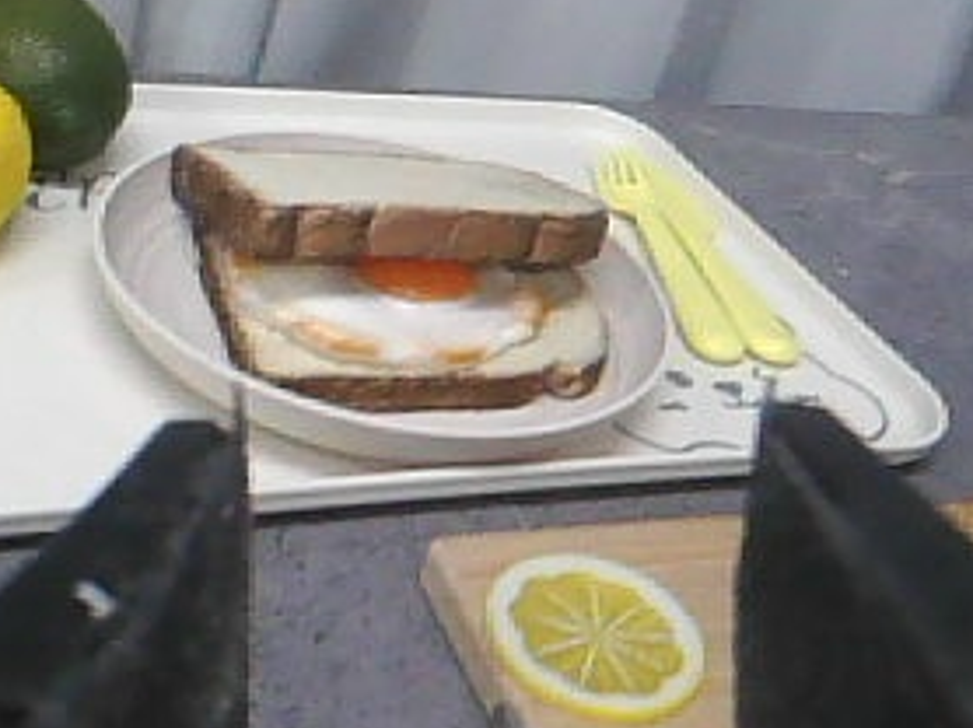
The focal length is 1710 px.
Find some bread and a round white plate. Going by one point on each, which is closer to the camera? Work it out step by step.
Bread: pixel (281, 204), depth ≈ 53.6 cm
Round white plate: pixel (148, 257), depth ≈ 60.5 cm
Comparison: 53.6 < 60.5
Closer: bread
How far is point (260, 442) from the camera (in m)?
0.52
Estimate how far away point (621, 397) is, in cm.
56.1
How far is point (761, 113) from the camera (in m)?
0.87
